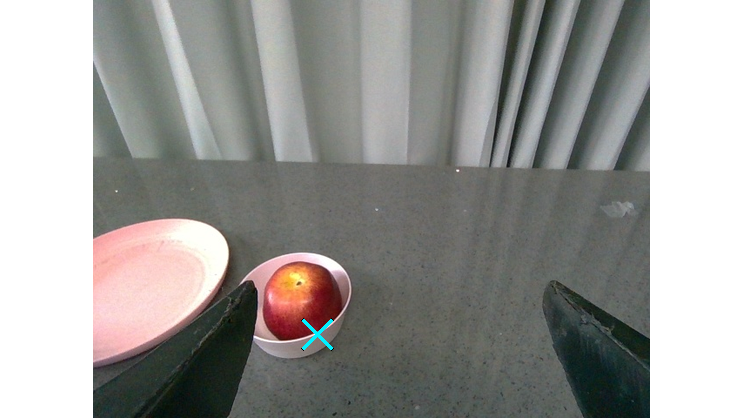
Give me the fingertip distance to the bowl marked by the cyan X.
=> 25.9 cm
